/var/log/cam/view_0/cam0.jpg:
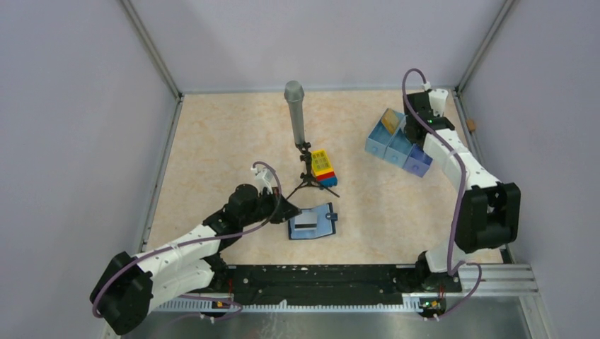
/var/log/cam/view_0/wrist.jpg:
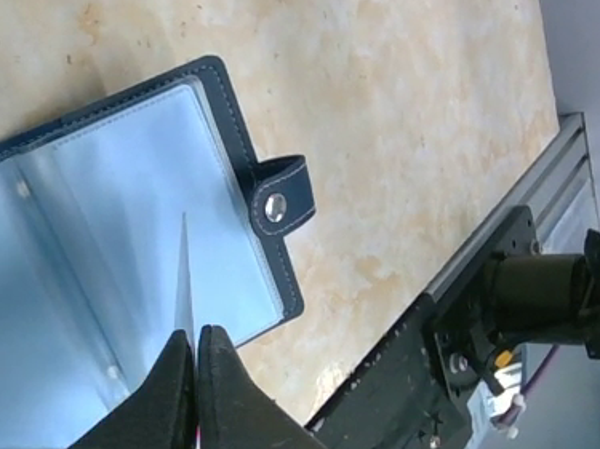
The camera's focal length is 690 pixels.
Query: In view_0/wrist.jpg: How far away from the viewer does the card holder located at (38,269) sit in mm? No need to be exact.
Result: 209 millimeters
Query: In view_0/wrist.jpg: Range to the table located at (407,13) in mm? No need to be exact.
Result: 449 millimeters
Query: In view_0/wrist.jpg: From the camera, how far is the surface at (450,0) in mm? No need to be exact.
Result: 506 millimeters
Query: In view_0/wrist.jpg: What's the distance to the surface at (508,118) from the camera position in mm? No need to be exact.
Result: 589 millimeters
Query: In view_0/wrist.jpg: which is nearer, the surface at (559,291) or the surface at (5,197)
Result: the surface at (5,197)
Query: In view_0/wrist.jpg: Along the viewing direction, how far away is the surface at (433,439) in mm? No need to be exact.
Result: 436 millimeters
